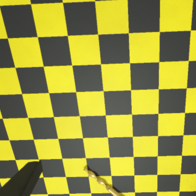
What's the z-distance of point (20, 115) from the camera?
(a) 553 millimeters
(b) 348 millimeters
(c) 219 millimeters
c
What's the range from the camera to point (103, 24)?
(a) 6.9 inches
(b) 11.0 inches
a
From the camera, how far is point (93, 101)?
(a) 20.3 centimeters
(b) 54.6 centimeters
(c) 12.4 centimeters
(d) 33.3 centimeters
a
